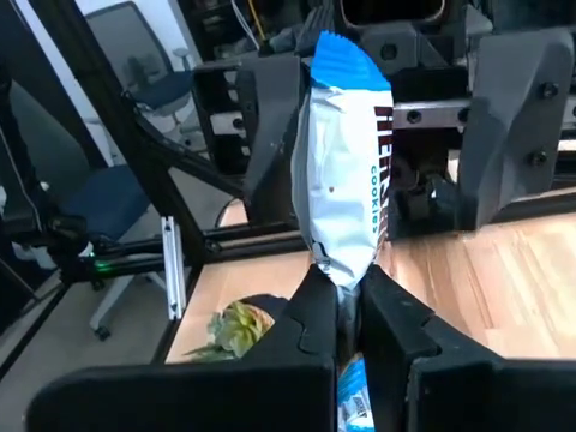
Between point column 391, row 370 and point column 82, row 334, the nearer to the camera turns out to be point column 391, row 370.
Of point column 258, row 183 and point column 250, row 19, the one sitting further away is point column 250, row 19.
The scene depth at point column 342, row 87 is 8.7 cm.
From the viewpoint of this photo, point column 261, row 286 is 58.6 cm away.
The 3D distance between point column 82, row 334 and point column 4, row 341 comes to 46.6 cm.
The distance from the camera to point column 4, row 341 is 205.8 cm.
In the real scene, point column 342, row 87 and point column 258, row 183 are separated by 3.6 cm, point to point.
